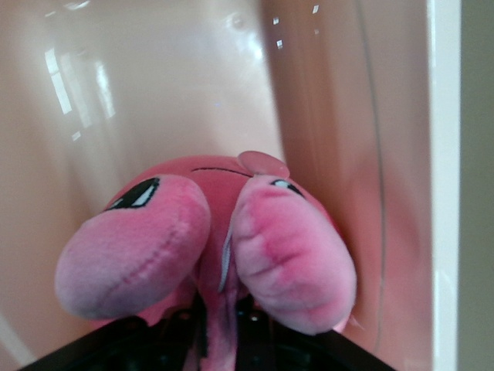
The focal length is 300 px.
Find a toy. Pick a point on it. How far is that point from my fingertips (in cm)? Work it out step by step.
Where the fingertips would meet: at (229, 295), depth ≈ 16.4 cm
Toy: at (221, 227), depth ≈ 12.9 cm
Ahead = object depth - fingertip depth = 12.9 - 16.4 = -3.5 cm
Right of the fingertips ≈ -0.1 cm
Down from the fingertips ≈ -4.2 cm
Straight-line distance = √(ahead² + right² + down²) = √((-3.5)² + (-0.1)² + (-4.2)²) = 5.5 cm
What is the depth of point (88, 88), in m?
0.219
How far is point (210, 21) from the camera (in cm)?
21.3
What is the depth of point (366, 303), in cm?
21.7
